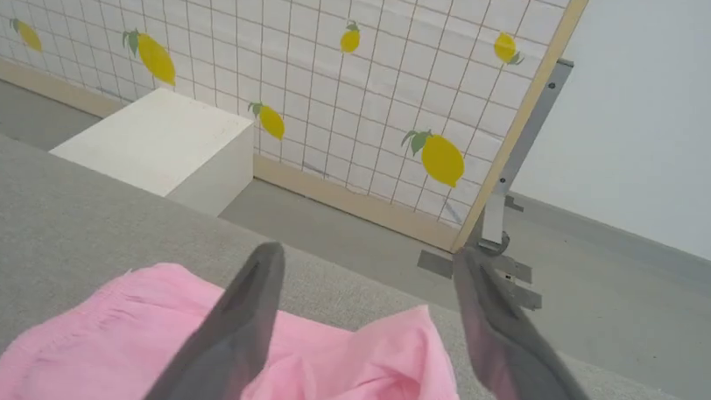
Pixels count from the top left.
How far away from the viewer does the lemon-print screen at x=283, y=36 sit?
73.3 centimeters

Tell me which of the white box at x=161, y=145 and the spot at x=221, y=241 is more distant from the lens.
the white box at x=161, y=145

Need to know the nearer one: the spot at x=579, y=221 or the spot at x=188, y=128.
the spot at x=188, y=128

what's the gap in depth from the spot at x=348, y=326 to the spot at x=368, y=110
47.1 centimeters

Tell me the distance between the camera and the spot at x=652, y=179.
85.7 centimeters

What depth would a depth sensor at the camera report for the spot at x=707, y=223?
86.9 centimeters

The lemon-print screen at x=283, y=36 is how far from the white box at x=161, y=145?
28.3 centimeters

